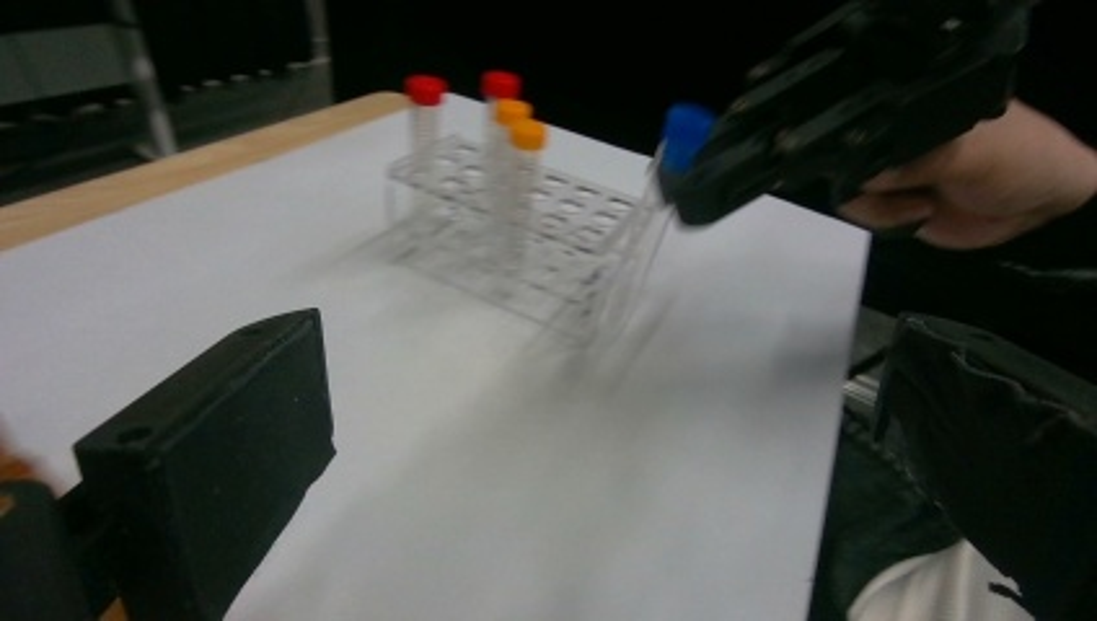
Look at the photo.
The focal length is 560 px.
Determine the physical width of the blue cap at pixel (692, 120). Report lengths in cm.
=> 1.7 cm
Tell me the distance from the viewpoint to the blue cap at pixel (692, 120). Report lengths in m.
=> 0.208 m
